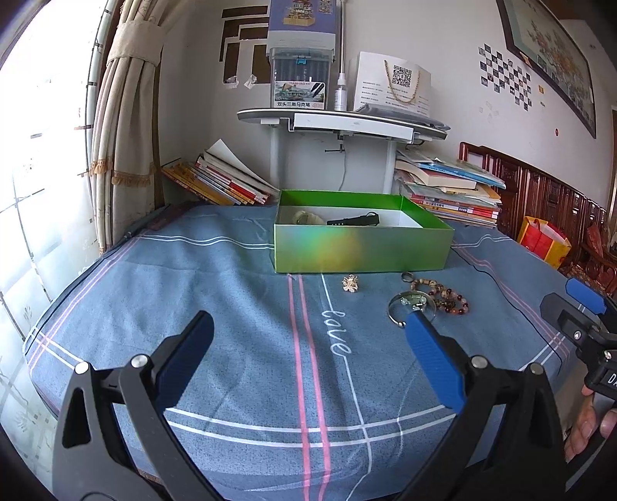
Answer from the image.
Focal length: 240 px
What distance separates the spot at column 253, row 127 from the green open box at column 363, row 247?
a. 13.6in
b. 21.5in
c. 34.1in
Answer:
b
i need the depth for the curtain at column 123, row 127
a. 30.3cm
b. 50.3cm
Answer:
a
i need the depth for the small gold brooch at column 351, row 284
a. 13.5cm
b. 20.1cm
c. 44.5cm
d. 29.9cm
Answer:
d
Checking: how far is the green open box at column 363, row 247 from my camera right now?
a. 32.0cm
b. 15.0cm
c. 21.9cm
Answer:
a
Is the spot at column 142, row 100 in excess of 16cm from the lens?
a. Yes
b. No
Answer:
a
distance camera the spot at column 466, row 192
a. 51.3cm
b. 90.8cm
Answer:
a
